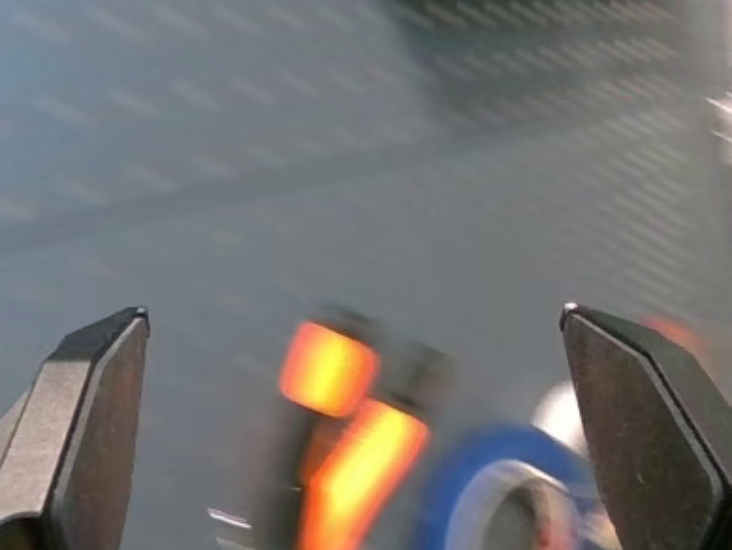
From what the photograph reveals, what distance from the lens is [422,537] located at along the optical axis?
31.2cm

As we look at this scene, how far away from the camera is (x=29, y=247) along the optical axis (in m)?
0.21

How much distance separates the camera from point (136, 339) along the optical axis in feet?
0.37

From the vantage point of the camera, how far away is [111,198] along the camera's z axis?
227 millimetres

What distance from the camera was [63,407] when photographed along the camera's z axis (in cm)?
9.0

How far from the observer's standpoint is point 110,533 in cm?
9.8

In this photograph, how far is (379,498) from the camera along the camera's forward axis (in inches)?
11.58

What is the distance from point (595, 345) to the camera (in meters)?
0.12
